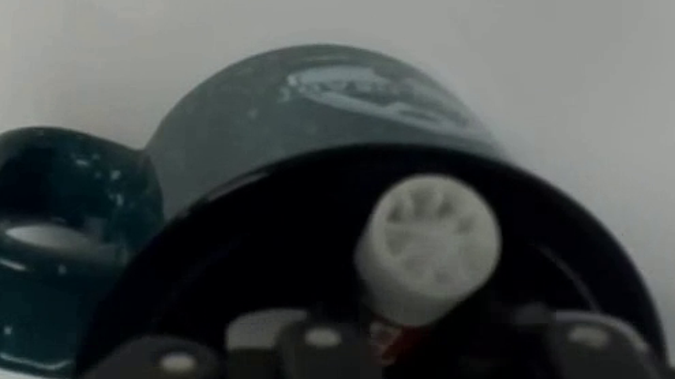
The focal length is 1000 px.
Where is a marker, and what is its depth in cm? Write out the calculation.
Position in the image: (428, 243)
Opposite edges: (364, 300), (481, 197)
Span in pixels = sqrt((481 - 364)^2 + (300 - 197)^2) = 156 px
Physical span: about 2.3 cm
Depth = focal length * physical span / span in pixels = 1000 * 2.3 / 156 = 14.7 cm
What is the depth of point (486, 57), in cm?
23.9
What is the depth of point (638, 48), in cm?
23.9
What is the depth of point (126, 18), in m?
0.234
